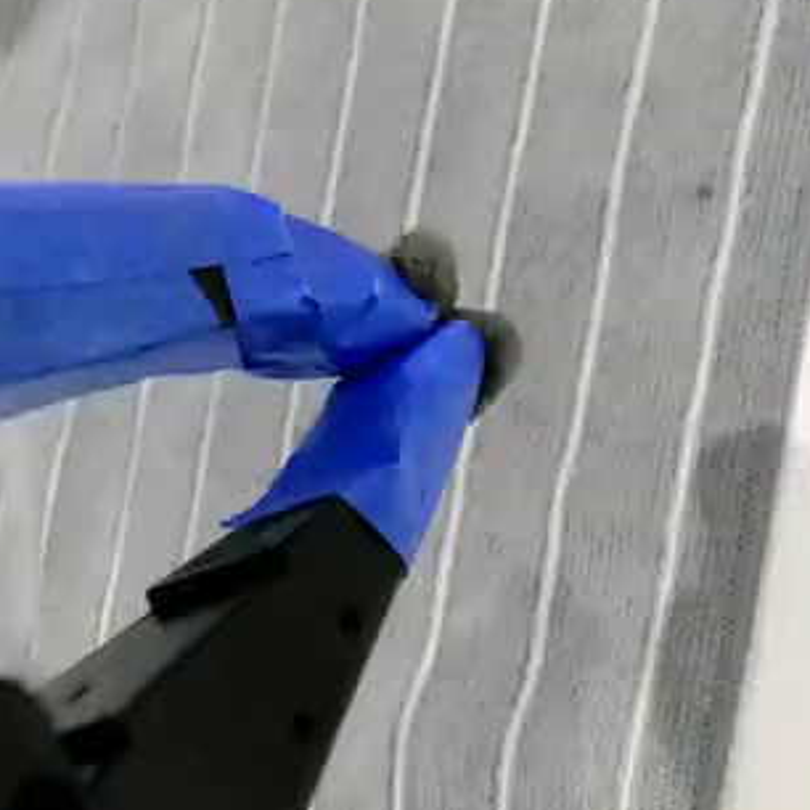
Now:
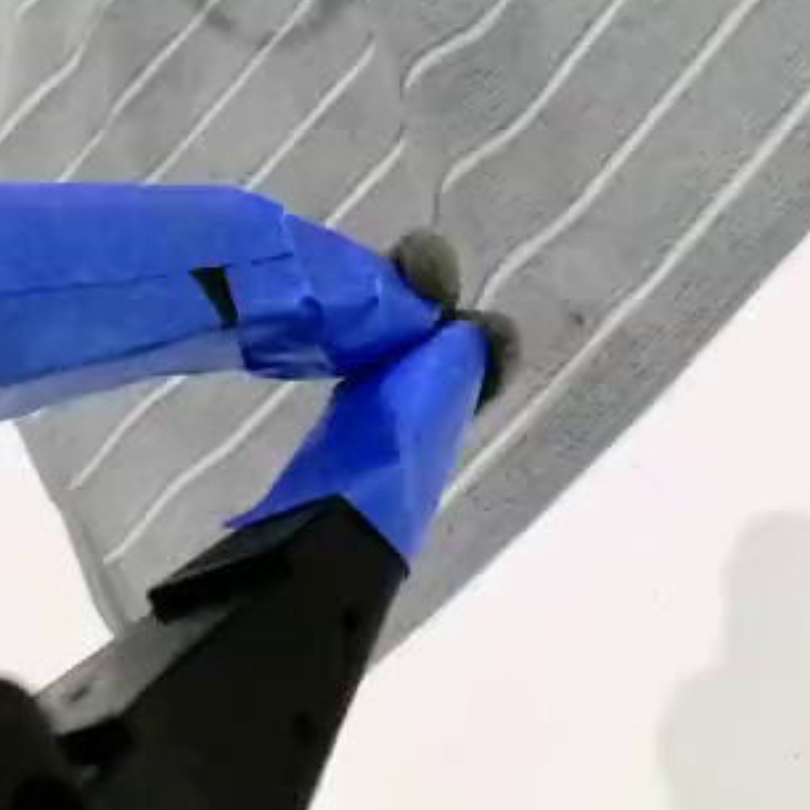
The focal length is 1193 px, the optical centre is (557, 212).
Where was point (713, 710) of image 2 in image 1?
out of view
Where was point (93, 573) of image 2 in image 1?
out of view
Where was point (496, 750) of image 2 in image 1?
out of view
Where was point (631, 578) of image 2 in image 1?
out of view
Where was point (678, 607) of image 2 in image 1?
out of view
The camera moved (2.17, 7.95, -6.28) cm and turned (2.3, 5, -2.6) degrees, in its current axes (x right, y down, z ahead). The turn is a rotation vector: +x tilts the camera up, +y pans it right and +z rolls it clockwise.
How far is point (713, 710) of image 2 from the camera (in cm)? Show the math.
Same point in image 1: out of view, so can't triangulate
Depth by eye ≈ 24.0 cm
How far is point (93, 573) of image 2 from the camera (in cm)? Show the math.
Same point in image 1: out of view, so can't triangulate
Depth by eye ≈ 31.5 cm
